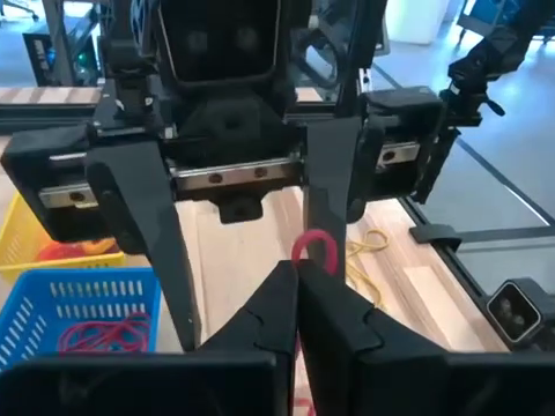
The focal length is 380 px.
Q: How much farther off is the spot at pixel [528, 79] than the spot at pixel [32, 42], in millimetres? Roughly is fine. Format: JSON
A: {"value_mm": 1704}
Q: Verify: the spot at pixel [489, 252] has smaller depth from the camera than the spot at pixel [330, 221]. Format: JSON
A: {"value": false}
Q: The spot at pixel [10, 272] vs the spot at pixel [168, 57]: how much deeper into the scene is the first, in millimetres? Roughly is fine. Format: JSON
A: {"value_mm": 158}
